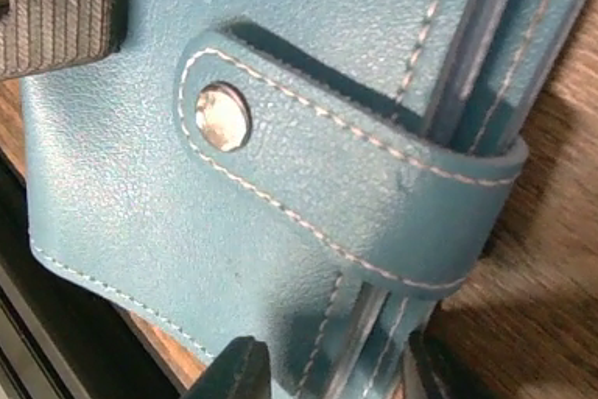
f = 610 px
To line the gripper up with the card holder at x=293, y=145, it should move 6mm left and 39mm up.
